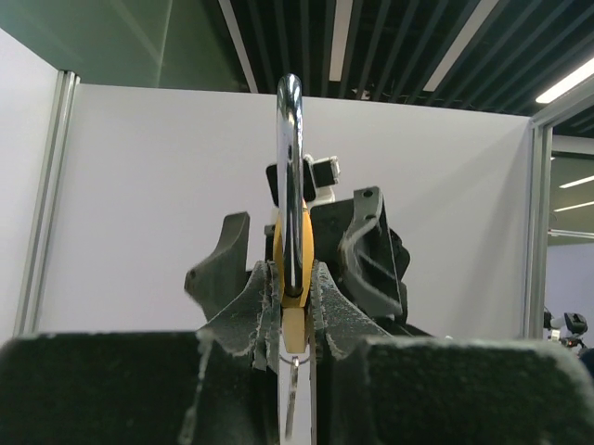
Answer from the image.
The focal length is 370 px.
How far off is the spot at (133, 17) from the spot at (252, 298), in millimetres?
1663 millimetres

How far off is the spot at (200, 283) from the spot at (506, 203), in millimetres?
736 millimetres

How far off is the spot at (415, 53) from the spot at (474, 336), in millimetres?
2259 millimetres

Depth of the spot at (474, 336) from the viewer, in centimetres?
73.1 centimetres

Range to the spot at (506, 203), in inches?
29.6 inches

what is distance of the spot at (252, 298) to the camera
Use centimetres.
10.1 centimetres

